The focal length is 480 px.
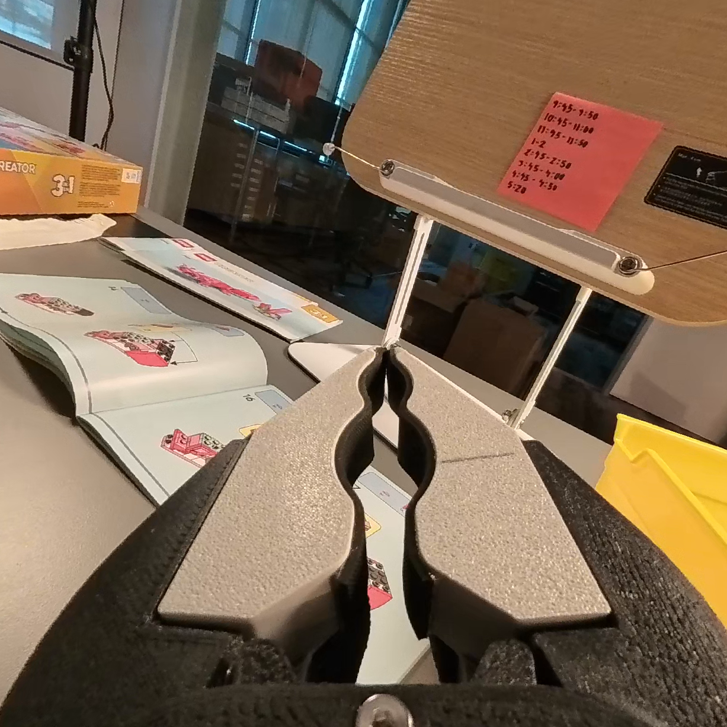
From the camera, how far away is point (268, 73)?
3908 mm

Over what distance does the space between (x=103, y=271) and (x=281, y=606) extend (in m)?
0.452

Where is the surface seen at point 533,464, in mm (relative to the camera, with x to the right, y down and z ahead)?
(33, 19, 88)

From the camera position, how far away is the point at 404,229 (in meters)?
4.428

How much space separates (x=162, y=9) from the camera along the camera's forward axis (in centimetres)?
306.2

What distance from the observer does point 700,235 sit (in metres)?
0.286

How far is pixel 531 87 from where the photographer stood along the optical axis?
1.156 feet

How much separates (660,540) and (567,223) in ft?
0.737

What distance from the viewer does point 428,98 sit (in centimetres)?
39.1

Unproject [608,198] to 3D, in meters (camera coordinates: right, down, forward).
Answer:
(0.164, -0.108, 0.314)

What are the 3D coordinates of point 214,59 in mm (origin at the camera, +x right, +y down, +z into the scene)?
(-974, -2018, 3399)

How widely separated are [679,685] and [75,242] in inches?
21.94

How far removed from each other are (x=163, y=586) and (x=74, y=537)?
0.480 feet

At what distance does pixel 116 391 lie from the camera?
0.863 feet

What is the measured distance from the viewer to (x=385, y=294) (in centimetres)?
401.4

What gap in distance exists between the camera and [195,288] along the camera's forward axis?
0.471 metres

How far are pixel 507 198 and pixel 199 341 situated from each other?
236 mm
